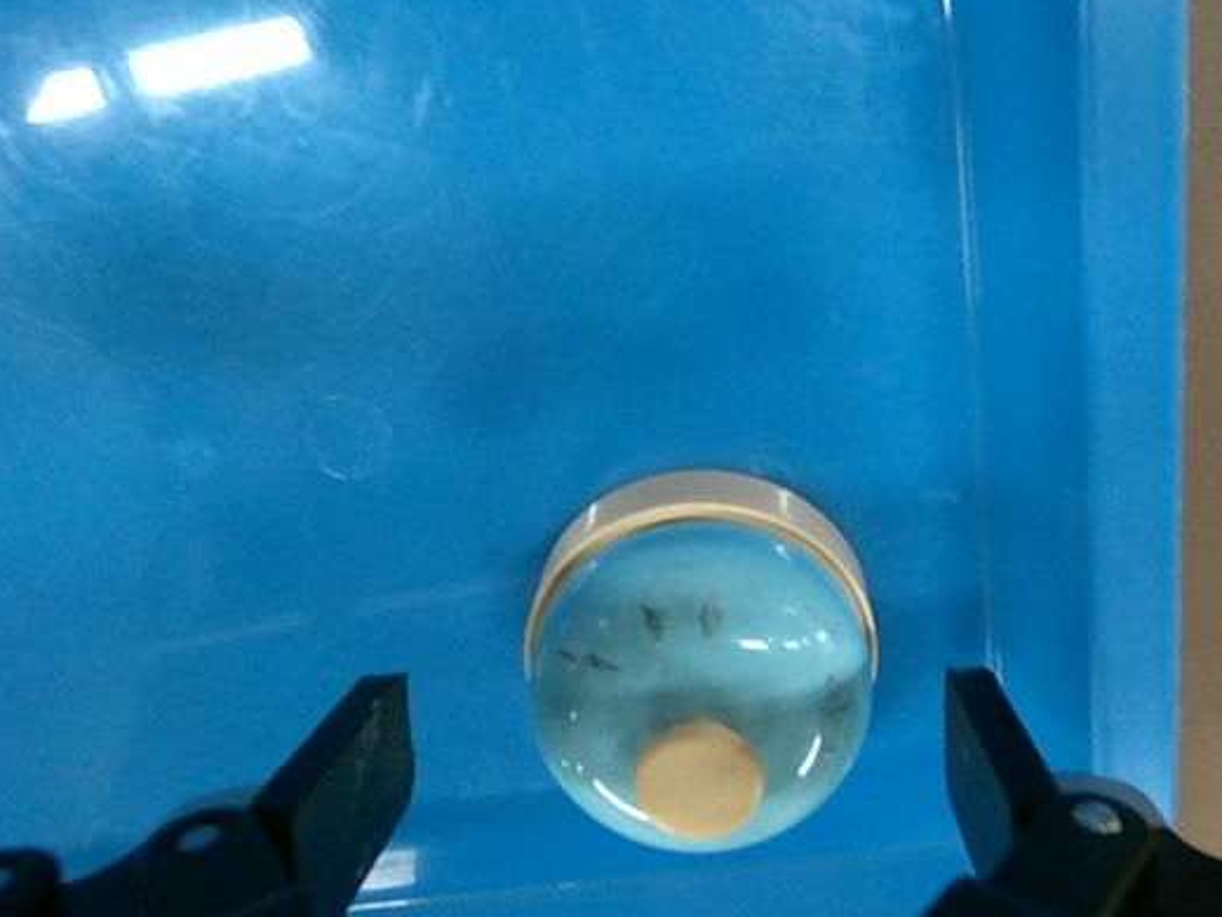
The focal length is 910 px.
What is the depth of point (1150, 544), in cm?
13.9
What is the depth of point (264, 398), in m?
0.160
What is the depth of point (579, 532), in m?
0.161
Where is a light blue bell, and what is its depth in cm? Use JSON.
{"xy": [703, 661], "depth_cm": 13.8}
